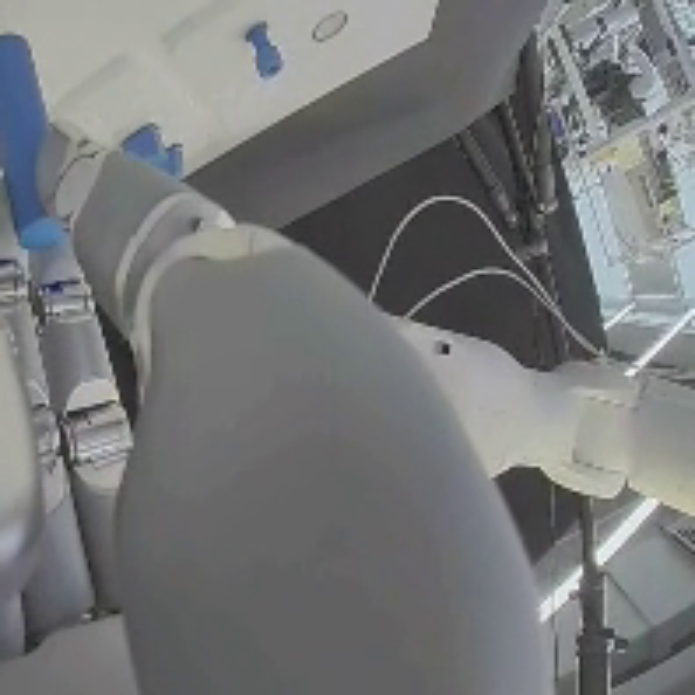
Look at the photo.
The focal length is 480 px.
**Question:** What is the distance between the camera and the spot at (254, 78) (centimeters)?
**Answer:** about 26.0 cm

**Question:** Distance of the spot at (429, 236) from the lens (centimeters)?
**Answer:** about 76.0 cm

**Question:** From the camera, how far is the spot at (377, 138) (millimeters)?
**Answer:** about 536 mm

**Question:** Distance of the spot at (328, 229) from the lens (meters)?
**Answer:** about 0.731 m

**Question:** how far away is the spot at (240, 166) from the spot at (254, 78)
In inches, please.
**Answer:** about 5.5 in

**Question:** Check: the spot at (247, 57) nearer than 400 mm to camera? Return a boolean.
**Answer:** true

